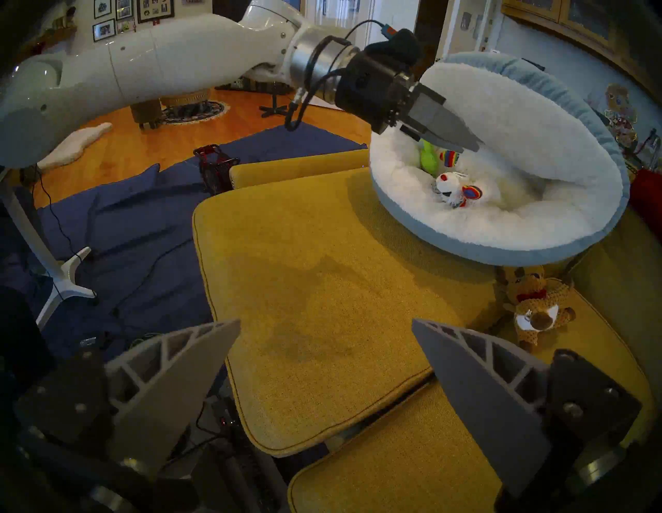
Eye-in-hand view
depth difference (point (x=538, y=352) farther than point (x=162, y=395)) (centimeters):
29.6
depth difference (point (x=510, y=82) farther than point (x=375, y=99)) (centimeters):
7.1
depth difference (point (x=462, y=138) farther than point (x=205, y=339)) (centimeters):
14.5
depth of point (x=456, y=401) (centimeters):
7.6
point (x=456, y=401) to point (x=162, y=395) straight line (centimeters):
9.1
